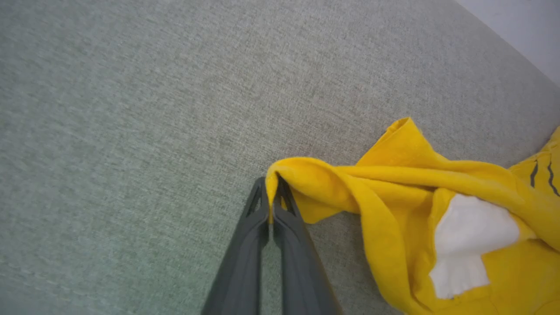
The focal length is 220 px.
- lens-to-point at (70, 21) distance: 4.1 inches
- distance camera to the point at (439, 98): 5.9 inches
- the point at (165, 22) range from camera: 4.5 inches
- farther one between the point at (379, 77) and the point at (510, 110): the point at (510, 110)
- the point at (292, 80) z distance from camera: 4.9 inches
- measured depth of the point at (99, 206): 3.6 inches
